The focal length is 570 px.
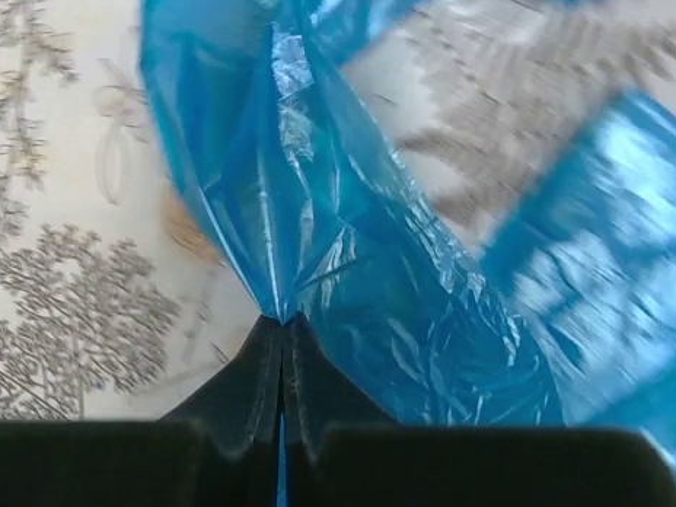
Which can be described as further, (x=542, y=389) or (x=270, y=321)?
(x=542, y=389)

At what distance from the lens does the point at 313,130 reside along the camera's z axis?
0.14 meters

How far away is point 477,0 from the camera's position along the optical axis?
0.508ft

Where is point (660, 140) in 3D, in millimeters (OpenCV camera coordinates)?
(84, -30, 156)

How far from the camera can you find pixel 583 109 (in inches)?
6.20

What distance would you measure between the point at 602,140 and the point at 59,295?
0.16m

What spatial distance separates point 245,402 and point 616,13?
140 millimetres

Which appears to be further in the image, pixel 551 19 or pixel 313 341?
pixel 551 19

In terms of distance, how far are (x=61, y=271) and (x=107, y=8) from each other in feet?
0.25

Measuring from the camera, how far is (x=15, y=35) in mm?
157

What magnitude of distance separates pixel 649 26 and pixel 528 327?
3.33 inches

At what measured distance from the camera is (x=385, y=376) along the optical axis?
0.16 m

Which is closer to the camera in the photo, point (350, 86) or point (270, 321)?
point (270, 321)

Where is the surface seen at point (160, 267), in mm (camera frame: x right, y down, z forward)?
(-52, 4, 164)

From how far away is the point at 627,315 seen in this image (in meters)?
0.16

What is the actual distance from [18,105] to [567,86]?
0.506 ft

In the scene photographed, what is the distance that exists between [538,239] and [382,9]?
74 mm

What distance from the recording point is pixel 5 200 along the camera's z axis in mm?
162

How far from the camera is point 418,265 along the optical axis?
158 mm

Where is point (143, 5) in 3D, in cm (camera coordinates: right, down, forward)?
(-5.3, -6.8, 15.2)

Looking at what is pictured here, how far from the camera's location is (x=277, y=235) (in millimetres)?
141
